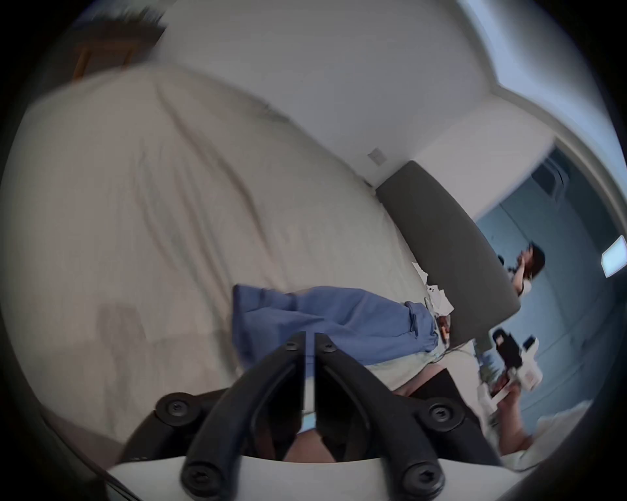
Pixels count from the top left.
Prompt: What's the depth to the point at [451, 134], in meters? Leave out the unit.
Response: 1.203

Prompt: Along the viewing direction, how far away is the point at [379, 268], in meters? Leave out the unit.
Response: 0.520

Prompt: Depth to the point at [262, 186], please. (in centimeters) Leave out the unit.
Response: 30.9

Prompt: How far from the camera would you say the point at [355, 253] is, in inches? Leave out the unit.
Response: 17.3

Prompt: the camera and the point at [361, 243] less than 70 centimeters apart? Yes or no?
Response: yes

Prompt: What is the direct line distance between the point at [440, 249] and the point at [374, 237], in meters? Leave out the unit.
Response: 0.794

